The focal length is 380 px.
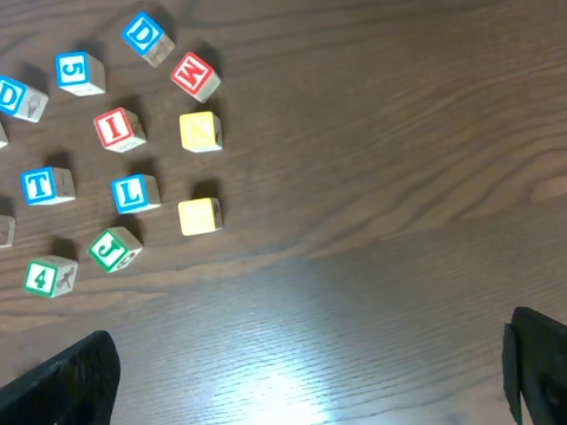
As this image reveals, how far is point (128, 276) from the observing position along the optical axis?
0.389m

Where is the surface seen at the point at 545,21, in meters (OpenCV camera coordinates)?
(0.250, -0.183, 0.352)

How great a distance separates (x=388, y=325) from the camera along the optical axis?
0.368m

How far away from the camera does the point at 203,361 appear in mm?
384

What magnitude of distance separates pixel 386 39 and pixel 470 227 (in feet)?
0.651

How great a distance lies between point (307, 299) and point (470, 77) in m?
0.266

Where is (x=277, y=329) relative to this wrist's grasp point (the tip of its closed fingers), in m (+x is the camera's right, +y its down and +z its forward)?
(-0.010, 0.081, 0.283)

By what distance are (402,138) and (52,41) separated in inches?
14.25

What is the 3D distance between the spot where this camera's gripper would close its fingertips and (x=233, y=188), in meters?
0.294

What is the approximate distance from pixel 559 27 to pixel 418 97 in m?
0.149

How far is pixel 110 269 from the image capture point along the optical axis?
14.18 inches

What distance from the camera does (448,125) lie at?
1.182ft

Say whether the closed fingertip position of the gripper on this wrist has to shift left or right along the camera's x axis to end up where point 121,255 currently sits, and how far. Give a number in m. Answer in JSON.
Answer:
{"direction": "left", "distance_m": 0.153}

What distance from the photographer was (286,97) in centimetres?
37.3

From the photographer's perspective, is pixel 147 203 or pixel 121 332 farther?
pixel 121 332

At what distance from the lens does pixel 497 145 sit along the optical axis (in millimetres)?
357

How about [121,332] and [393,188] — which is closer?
[393,188]

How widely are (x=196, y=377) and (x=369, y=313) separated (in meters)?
0.183

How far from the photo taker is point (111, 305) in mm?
391

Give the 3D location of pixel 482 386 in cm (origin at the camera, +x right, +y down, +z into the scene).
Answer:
(19.3, 16.9, 36.2)

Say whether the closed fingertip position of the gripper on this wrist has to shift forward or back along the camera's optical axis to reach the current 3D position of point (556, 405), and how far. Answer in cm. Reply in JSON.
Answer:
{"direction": "back", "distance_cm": 1.8}

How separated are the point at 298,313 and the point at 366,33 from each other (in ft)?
0.919

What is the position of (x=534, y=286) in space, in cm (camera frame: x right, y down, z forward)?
(24.2, 7.1, 35.6)

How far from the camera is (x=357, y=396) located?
372 millimetres

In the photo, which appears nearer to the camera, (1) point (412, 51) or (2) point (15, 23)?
(1) point (412, 51)
